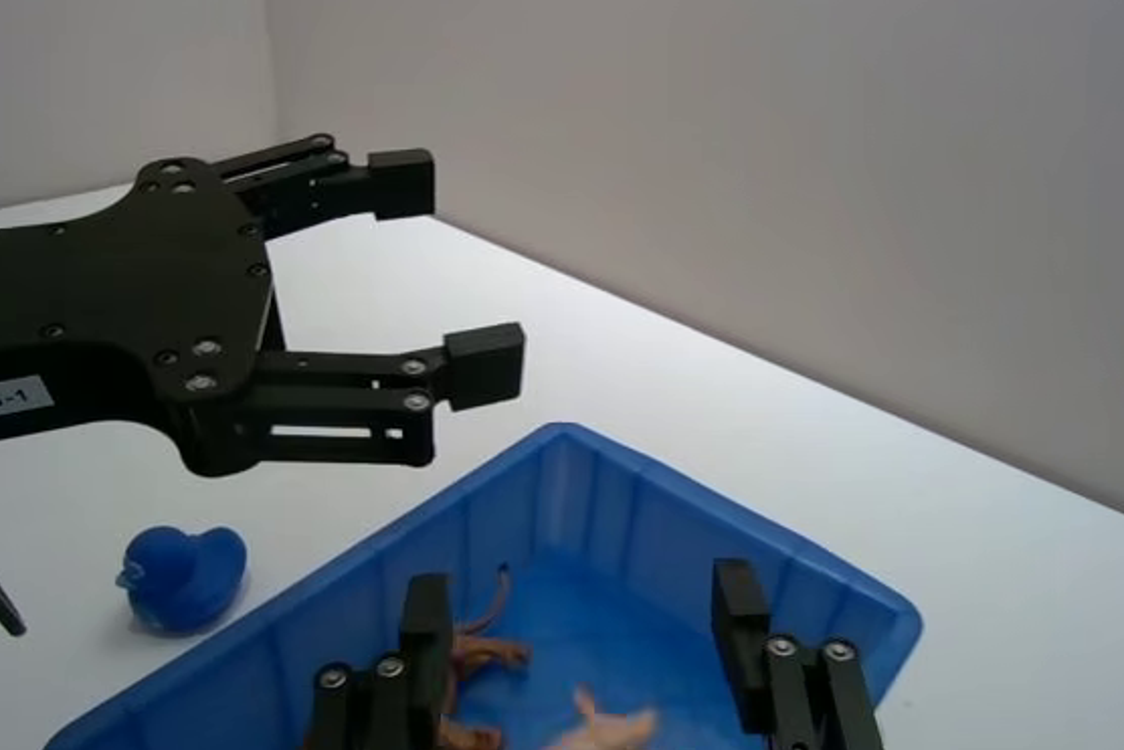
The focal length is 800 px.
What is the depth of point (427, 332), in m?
0.565
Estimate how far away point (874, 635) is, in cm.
29.8
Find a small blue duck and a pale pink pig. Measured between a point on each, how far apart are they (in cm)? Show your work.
Small blue duck: at (182, 573), depth: about 32.9 cm
Pale pink pig: at (603, 730), depth: about 30.8 cm
Difference in the image plane: about 18.3 cm
Depth difference = 32.9 - 30.8 = 2.1 cm
Total distance = sqrt(difference in the image plane^2 + depth difference^2) = sqrt(18.3^2 + 2.1^2) = 18.4 cm
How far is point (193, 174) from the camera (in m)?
0.201
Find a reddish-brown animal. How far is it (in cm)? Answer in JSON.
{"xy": [488, 651], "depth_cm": 32.5}
